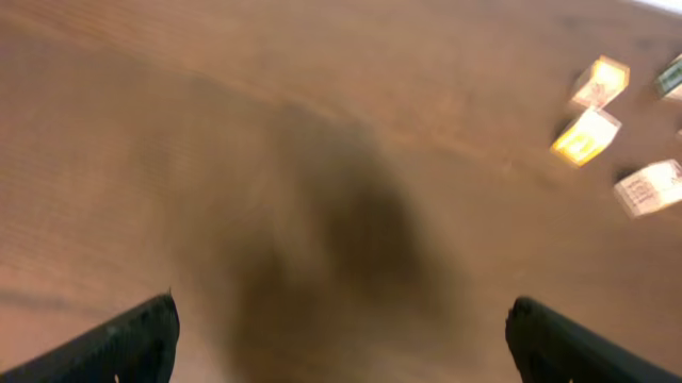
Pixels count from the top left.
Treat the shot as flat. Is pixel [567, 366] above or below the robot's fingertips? Below
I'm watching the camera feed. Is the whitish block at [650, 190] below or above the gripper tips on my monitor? Above
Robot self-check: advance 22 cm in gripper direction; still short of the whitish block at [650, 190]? No
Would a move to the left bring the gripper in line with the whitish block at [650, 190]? No
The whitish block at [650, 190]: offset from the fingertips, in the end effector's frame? Right by 24.2 cm / down by 4.6 cm / forward by 17.3 cm
